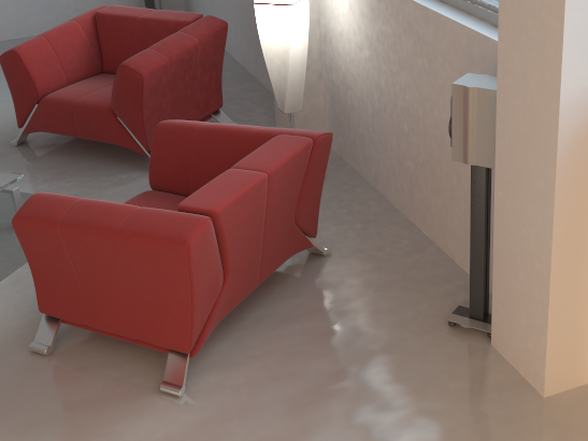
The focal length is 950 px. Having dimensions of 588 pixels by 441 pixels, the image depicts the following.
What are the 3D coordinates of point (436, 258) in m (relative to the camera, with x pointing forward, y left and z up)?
(4.67, -0.71, -0.19)

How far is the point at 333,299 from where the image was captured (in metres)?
4.41

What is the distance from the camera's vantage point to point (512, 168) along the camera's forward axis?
3500 millimetres

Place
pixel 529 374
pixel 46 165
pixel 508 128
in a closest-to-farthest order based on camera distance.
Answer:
pixel 508 128, pixel 529 374, pixel 46 165

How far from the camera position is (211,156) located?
453 centimetres

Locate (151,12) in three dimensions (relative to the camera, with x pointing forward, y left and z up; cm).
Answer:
(641, 95, 139)

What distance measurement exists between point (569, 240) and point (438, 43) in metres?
1.31

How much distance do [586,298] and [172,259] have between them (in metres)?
1.56

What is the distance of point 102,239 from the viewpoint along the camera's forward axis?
12.3 ft

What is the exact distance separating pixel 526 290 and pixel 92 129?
3244 mm

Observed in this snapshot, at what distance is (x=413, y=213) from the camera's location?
16.4 feet

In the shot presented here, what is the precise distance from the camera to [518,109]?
336 centimetres

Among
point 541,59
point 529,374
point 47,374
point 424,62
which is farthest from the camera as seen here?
point 424,62

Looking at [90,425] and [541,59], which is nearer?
[541,59]

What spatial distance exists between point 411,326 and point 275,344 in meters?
0.60

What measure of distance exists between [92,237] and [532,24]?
6.08 ft

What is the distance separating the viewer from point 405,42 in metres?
4.62

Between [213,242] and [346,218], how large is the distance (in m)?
1.53

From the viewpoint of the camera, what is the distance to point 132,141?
5.83m

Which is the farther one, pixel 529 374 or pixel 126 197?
pixel 126 197

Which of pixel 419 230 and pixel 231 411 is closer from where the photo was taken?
pixel 231 411

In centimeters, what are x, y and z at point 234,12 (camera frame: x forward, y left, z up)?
(750, 46, 163)

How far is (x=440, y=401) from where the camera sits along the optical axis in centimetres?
369
